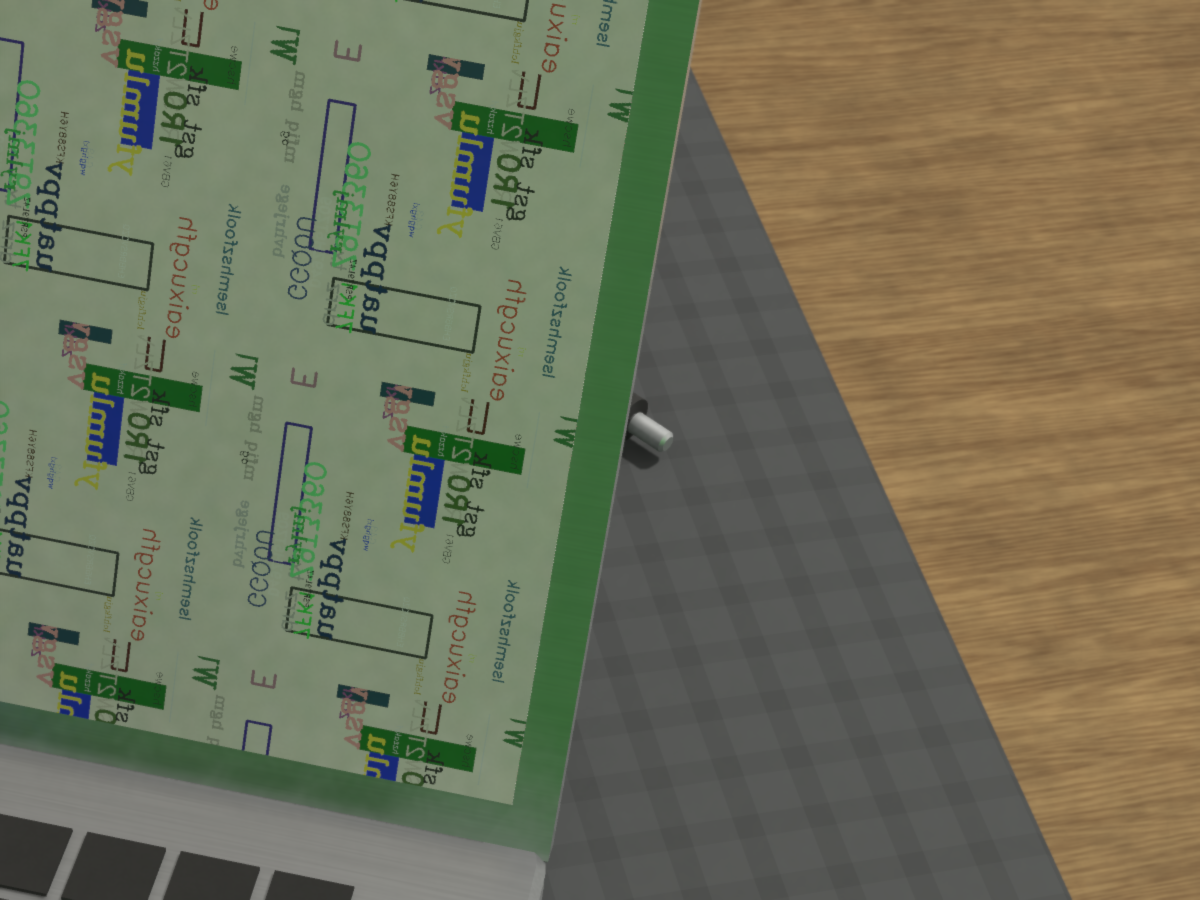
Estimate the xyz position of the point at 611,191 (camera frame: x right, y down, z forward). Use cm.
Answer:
(0.2, -4.7, 47.4)

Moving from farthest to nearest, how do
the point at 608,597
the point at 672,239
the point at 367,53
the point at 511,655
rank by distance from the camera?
the point at 672,239 > the point at 608,597 > the point at 511,655 > the point at 367,53

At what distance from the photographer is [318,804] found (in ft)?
1.703

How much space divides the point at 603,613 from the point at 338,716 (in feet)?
0.285

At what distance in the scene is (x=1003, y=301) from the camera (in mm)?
2069

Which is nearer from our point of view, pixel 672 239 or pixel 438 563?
pixel 438 563

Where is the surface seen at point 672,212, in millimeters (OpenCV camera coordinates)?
(19, -63, 682)

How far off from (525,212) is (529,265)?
0.033 feet

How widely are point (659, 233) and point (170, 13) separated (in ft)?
0.323

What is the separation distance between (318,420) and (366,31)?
0.075m

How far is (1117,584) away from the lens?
185.9 cm

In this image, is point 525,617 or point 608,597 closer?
point 525,617

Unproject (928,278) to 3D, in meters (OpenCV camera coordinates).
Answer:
(0.264, -0.138, 2.080)

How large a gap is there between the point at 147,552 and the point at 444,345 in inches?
2.92

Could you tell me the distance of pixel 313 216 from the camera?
482 mm

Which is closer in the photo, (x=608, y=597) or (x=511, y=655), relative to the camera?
(x=511, y=655)

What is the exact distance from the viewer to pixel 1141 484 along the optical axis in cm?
193.4

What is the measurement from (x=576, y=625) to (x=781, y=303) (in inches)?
7.15

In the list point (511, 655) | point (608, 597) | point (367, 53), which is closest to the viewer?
point (367, 53)

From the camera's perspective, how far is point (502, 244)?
48.0cm

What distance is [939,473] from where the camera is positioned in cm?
192.3

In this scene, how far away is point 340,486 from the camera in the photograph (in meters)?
0.498

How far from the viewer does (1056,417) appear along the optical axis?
1978mm
